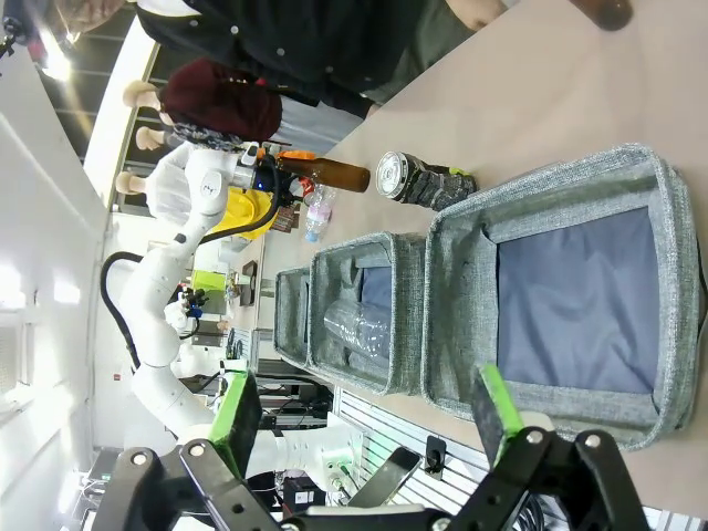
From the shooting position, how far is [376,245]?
2.012 feet

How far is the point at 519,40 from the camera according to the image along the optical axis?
438 millimetres

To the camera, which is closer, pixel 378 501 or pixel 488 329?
pixel 488 329

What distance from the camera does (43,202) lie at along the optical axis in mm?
2669

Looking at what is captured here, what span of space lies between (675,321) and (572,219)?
177 mm

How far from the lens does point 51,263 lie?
10.020 ft

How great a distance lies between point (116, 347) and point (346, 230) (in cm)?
544.7

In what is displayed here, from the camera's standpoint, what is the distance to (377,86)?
754 millimetres

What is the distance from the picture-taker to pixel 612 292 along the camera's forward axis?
1.018 ft

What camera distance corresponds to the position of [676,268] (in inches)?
7.89

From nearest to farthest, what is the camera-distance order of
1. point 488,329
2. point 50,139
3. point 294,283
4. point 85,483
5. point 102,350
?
1. point 488,329
2. point 294,283
3. point 50,139
4. point 85,483
5. point 102,350

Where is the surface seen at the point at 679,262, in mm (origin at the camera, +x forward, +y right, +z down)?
(203, 214, -7)

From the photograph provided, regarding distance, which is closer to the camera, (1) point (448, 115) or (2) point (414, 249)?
(2) point (414, 249)

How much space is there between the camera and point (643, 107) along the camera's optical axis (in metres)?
0.285

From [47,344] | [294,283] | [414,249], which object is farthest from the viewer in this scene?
[47,344]

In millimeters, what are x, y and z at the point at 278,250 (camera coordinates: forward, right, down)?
(2492, -484, -145)

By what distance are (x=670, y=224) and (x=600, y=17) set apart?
0.269m

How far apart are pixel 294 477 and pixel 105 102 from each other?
562.5 centimetres

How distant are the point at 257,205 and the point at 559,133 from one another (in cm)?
223.0

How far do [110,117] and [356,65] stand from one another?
18.886 feet

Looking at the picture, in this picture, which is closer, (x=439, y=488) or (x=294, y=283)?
(x=439, y=488)

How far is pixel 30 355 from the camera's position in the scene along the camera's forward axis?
2.463m

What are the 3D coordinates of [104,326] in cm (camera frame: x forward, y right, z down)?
(492.3, -357.6, 76.1)
